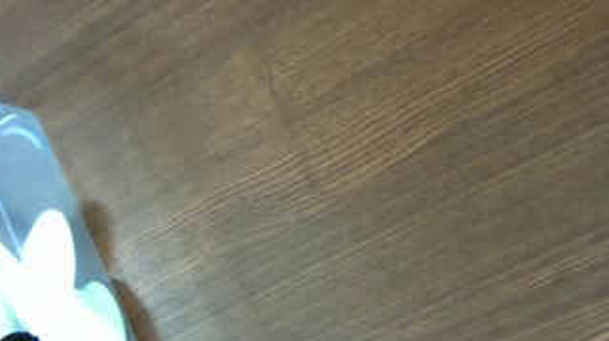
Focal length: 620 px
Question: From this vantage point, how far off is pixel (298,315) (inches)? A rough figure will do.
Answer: about 13 in

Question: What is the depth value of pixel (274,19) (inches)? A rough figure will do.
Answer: about 13 in

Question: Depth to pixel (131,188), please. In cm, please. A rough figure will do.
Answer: about 36 cm

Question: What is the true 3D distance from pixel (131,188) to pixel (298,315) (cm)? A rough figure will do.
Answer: about 12 cm

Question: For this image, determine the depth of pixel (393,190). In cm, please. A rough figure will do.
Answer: about 32 cm

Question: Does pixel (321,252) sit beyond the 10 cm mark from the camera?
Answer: yes

